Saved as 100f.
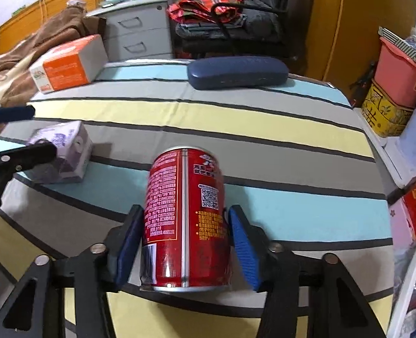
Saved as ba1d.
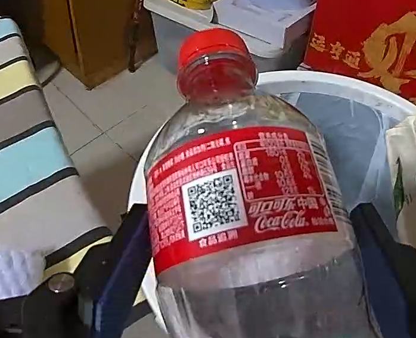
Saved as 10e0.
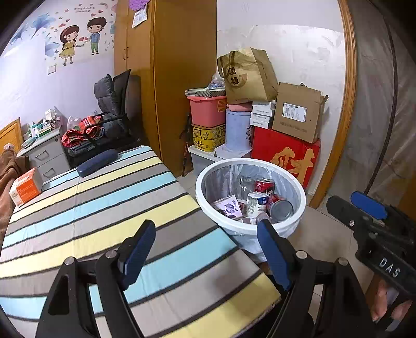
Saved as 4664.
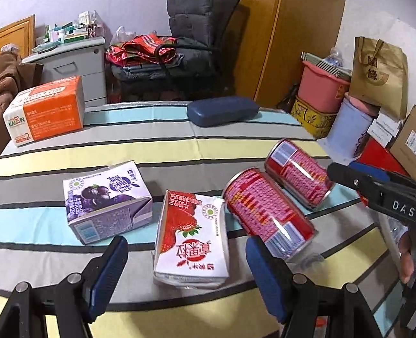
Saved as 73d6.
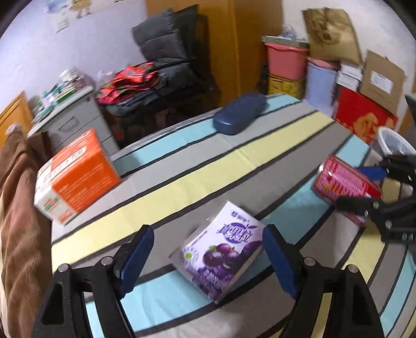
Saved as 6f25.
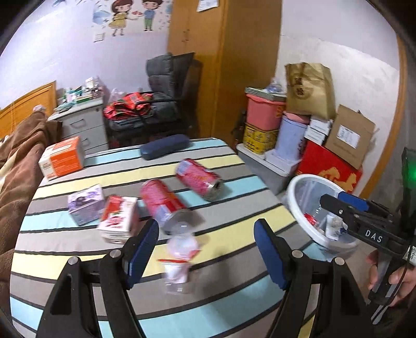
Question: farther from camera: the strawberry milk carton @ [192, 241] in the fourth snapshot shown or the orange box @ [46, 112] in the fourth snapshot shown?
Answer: orange box

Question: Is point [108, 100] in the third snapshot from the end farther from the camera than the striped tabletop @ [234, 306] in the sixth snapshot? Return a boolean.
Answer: true

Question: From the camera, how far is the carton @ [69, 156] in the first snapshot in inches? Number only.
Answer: 5.6

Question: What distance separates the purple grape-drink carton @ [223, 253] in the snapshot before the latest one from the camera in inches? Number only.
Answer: 4.3

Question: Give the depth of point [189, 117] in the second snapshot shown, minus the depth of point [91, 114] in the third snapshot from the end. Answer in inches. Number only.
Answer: -6.9

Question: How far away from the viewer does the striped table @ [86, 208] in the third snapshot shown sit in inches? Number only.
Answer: 10.8

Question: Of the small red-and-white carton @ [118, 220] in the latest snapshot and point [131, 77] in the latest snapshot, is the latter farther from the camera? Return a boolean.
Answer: true

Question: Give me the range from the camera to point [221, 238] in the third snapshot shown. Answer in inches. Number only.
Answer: 9.2

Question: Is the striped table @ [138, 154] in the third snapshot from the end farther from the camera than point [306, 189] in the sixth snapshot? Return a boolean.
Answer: false

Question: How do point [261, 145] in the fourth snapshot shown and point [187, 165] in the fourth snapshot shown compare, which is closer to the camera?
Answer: point [187, 165] in the fourth snapshot shown

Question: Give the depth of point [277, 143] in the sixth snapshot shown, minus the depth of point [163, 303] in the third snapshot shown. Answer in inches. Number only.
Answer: 31.9

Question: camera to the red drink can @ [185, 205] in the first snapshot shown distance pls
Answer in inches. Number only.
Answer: 4.0

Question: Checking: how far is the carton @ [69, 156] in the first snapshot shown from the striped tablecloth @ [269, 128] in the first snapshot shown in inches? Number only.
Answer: 7.8

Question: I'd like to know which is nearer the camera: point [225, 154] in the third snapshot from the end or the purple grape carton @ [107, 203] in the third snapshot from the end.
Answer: purple grape carton @ [107, 203] in the third snapshot from the end

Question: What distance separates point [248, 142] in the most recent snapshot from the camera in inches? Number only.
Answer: 41.2

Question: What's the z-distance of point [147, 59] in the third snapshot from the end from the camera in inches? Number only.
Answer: 25.0

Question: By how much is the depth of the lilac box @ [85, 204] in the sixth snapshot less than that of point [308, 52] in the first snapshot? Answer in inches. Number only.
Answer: 17.5

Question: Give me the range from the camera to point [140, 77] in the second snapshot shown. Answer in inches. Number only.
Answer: 41.8

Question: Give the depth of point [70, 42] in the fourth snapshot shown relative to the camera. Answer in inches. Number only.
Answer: 25.4

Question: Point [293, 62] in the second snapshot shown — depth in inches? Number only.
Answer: 33.1

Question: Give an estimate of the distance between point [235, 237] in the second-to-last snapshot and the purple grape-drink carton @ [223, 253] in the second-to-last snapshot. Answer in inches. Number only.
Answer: 0.6

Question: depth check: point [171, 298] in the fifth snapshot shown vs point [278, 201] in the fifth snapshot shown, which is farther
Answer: point [278, 201] in the fifth snapshot shown

